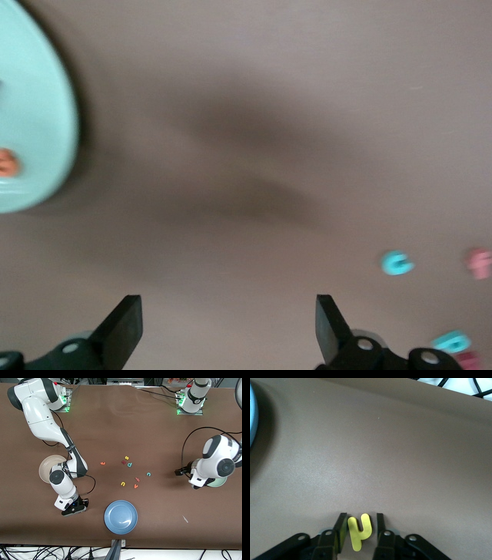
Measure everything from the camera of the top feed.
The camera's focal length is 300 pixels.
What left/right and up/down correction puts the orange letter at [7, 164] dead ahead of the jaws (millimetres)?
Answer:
left 199, then up 74
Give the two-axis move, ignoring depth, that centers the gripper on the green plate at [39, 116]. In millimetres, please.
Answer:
left 163, then up 114
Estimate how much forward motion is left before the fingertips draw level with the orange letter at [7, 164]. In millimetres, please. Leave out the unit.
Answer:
99
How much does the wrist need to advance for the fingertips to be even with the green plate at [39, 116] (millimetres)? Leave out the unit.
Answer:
89
